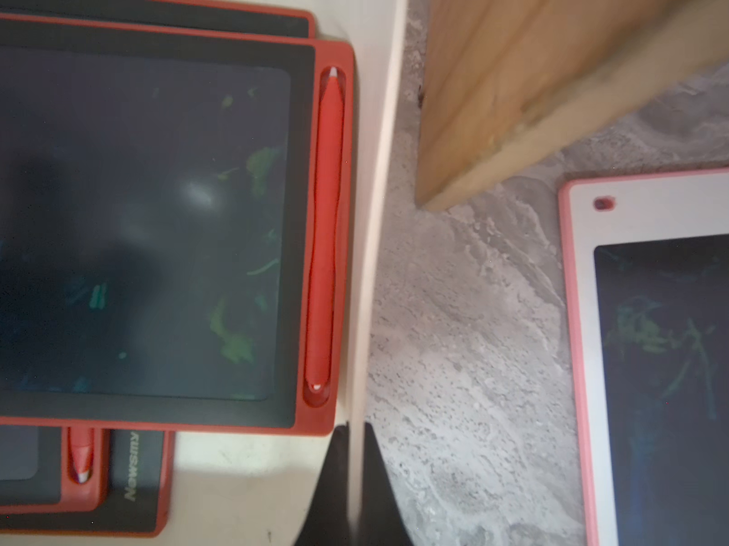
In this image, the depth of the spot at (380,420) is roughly 5.6 in.
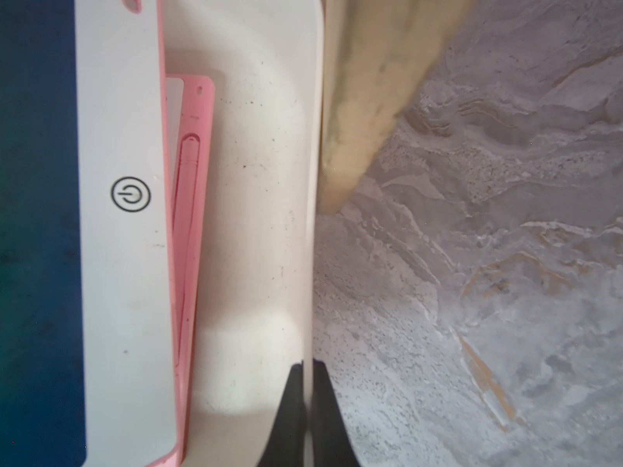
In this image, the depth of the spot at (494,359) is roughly 6.0 in.
